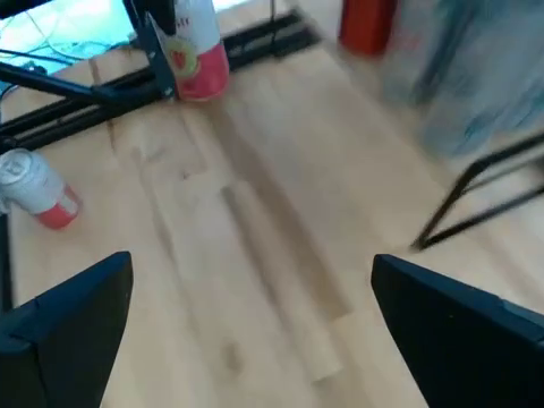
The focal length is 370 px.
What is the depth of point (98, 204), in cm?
55.9
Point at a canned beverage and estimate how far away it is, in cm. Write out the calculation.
Location: (32, 185)
Opposite edges: (3, 154), (66, 224)
Apparent span = √((66 − 3)² + (224 − 154)²) = 94 px
Real span ≈ 12.6 cm
Distance from the camera = focal length × real span / apparent span = 370 × 12.6 / 94 = 49.6 cm
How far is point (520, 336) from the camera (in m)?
0.061
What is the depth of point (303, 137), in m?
0.564
